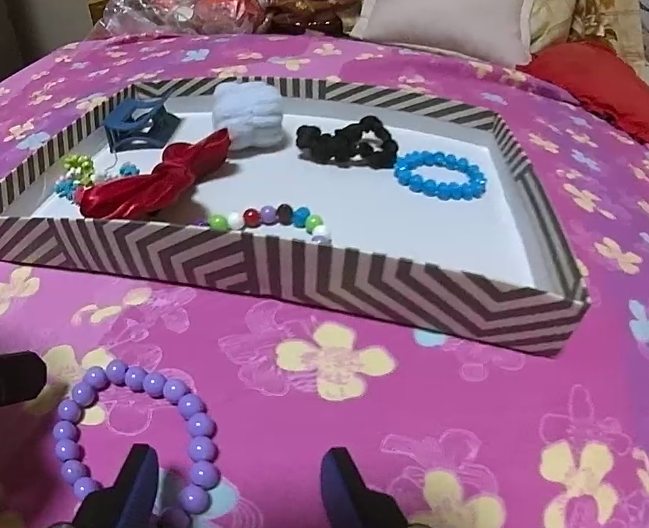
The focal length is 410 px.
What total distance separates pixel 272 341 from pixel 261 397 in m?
0.03

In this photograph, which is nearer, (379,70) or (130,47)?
(379,70)

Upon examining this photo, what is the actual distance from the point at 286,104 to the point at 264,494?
0.31 metres

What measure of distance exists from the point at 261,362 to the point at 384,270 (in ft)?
0.20

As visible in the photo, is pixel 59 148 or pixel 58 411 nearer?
pixel 58 411

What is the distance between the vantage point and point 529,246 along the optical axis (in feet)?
0.72

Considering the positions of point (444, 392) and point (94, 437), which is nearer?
point (94, 437)

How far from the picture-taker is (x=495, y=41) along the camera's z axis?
76.2cm

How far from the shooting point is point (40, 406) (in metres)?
0.13

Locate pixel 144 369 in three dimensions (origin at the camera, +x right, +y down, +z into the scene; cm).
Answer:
(-7.1, 4.1, 14.8)

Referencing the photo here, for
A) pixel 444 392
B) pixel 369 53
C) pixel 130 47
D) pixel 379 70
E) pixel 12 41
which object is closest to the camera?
pixel 444 392

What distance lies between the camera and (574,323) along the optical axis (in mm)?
153

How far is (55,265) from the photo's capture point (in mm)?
191

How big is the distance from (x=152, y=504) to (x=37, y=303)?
0.461 ft

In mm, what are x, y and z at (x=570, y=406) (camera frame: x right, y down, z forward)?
(113, 54, 151)

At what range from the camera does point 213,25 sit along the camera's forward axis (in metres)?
0.83

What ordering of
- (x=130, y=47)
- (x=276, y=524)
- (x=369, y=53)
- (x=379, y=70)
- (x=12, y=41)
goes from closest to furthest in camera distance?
(x=276, y=524)
(x=379, y=70)
(x=369, y=53)
(x=130, y=47)
(x=12, y=41)

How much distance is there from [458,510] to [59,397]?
0.16 metres

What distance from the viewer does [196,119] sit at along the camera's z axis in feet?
1.13

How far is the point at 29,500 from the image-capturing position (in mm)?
101

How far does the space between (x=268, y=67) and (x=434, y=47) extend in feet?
1.76

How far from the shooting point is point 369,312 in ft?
0.57

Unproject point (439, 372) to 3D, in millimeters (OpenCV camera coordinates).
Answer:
(49, 42, 161)
